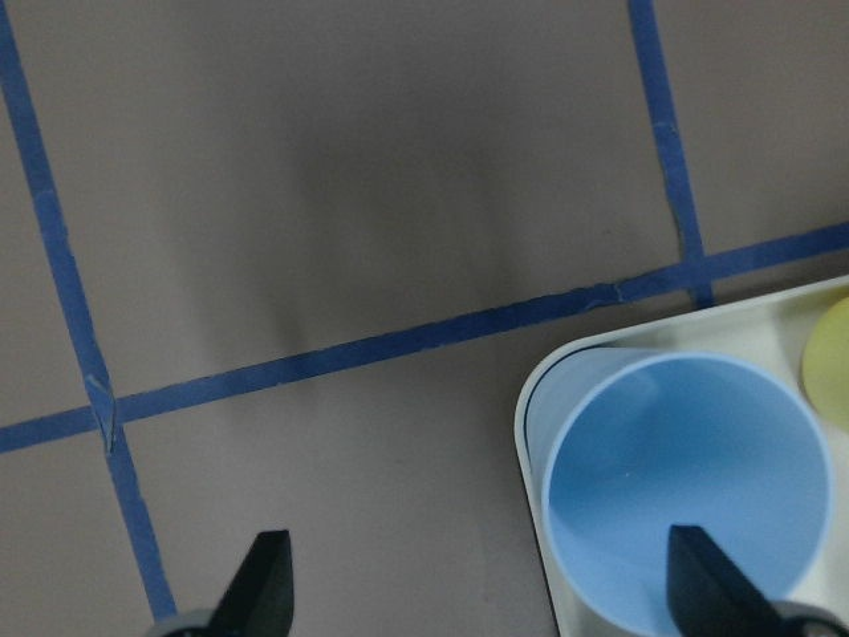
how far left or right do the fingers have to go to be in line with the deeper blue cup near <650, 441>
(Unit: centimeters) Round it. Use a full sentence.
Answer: The left-right offset of the deeper blue cup near <650, 441> with respect to the end effector is 7 cm right.
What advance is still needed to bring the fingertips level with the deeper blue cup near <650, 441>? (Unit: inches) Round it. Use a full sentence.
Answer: The forward offset of the deeper blue cup near <650, 441> from the gripper's fingertips along the approach axis is 3 in.
